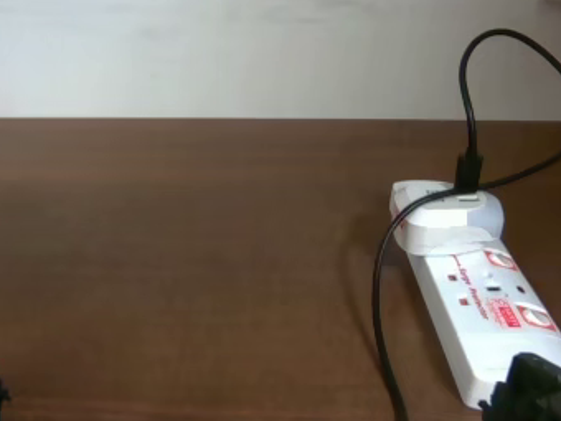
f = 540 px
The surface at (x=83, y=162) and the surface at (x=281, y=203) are 206mm apart.
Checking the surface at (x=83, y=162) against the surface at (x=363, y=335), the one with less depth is the surface at (x=363, y=335).
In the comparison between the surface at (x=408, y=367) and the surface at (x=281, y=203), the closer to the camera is the surface at (x=408, y=367).
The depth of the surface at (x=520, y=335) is 309mm.
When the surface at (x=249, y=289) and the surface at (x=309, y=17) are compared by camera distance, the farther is the surface at (x=309, y=17).
